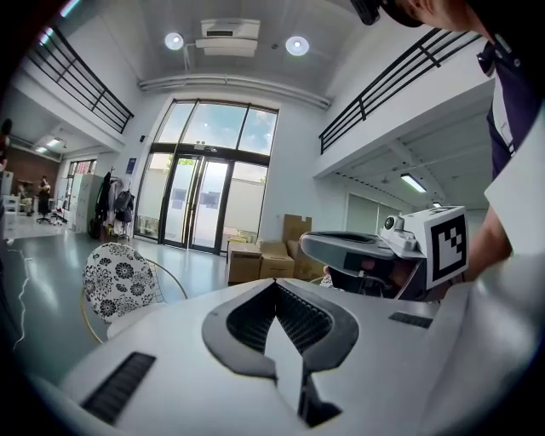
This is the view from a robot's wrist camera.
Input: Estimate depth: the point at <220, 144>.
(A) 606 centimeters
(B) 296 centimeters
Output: (B)
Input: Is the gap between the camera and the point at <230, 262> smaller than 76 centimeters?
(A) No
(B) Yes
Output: (A)
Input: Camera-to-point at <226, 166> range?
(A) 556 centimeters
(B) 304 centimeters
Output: (B)
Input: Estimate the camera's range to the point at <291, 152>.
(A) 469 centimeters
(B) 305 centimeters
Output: (B)
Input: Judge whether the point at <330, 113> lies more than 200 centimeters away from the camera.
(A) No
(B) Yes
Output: (B)
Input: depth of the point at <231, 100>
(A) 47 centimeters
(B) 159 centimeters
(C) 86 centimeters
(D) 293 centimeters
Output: (D)
